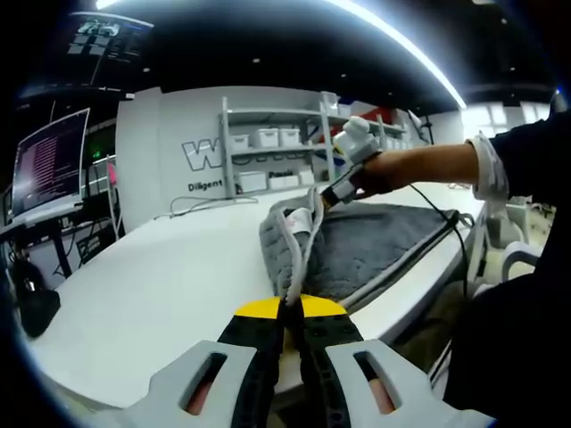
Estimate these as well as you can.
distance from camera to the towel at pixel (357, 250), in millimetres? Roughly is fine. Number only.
198
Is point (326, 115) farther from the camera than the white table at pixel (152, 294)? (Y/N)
Y.
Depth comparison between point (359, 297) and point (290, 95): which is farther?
point (290, 95)
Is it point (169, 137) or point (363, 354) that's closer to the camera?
point (363, 354)
